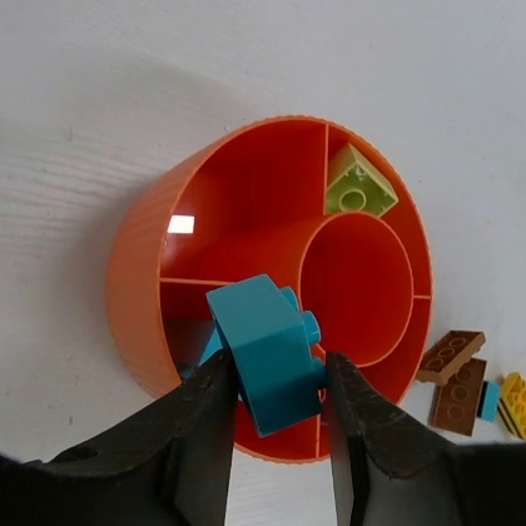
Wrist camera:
<question>If the teal brick @ (267, 352) were exchanged with the yellow-green brick @ (358, 188), would the teal brick @ (267, 352) have to travel rightward in the camera's view?</question>
<answer>Yes.</answer>
<question>Suppose two copies of the yellow-green brick @ (358, 188) slid sideways at the same speed in opposite directions. Which way, left or right, is the one that exits the photo last going?</question>
<answer>Left.</answer>
<question>Adding atmospheric haze in post, where far objects fade toward gray, which of the yellow-green brick @ (358, 188) or the teal brick @ (267, 352) would fade more toward gray?</question>
<answer>The yellow-green brick.</answer>
<question>Suppose the photo fades out column by column, beginning on the right. Is the orange dish @ (139, 268) gone before the middle of the picture?</question>
<answer>No.</answer>
